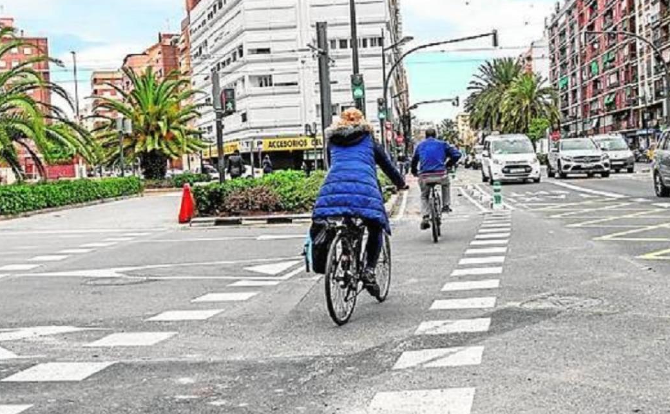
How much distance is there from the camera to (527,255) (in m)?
11.6

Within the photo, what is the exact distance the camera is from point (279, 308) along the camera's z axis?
851cm

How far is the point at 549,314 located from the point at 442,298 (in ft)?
4.33

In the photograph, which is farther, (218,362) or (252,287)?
(252,287)

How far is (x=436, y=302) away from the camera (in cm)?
822

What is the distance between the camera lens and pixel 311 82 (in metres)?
76.2

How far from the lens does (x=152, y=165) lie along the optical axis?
52.6 metres

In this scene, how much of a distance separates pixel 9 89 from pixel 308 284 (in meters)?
22.8

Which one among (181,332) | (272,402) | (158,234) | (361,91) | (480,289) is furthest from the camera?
(361,91)

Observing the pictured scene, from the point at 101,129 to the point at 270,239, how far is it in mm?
39088

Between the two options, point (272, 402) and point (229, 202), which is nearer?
point (272, 402)

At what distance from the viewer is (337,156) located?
778 centimetres

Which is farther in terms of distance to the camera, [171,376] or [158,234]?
[158,234]

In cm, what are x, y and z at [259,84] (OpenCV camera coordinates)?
(-636, -1040, 7705)

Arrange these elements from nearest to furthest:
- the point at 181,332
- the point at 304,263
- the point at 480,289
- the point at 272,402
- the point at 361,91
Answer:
1. the point at 272,402
2. the point at 181,332
3. the point at 480,289
4. the point at 304,263
5. the point at 361,91

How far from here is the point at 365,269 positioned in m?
7.86

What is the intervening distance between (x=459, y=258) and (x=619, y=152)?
1297 inches

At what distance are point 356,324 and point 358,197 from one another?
104 centimetres

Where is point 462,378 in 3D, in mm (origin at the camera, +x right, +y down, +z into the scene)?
(740, 998, 5301)

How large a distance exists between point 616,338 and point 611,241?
6893 millimetres

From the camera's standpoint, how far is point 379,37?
75.5 m

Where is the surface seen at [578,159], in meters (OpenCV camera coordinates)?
(10.26, -1.99, 38.15)

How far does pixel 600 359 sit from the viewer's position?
5694 millimetres
